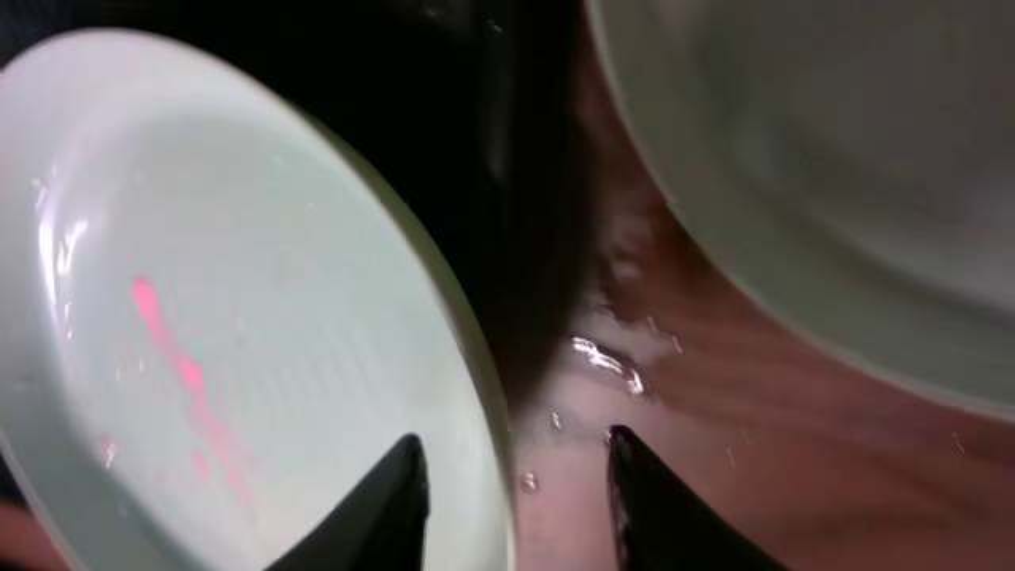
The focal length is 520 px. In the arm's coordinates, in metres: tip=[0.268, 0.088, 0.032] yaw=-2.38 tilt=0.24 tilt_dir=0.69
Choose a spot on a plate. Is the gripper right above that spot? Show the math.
Plate: at (241, 335)
Spot straight below the gripper: (546, 345)
Error right in the picture: about -0.086 m
Error up in the picture: about -0.003 m
Picture right, in the arm's axes = (cos(yaw), sin(yaw)) = (cos(-2.38), sin(-2.38)) = (-0.724, -0.690)
Picture up, in the arm's axes = (-sin(yaw), cos(yaw)) = (0.690, -0.724)
Move = error right * picture right + error up * picture up = -0.086 * (-0.724, -0.690) + (-0.003) * (0.690, -0.724) = (0.060, 0.062) m
Goal = tip + move = (0.268, 0.088) + (0.060, 0.062) = (0.328, 0.150) m
Length of the move = sqrt(0.060^2 + 0.062^2) = 0.086 m
Lined up (within 0.02 m)? 0.086 >= 0.02, so no
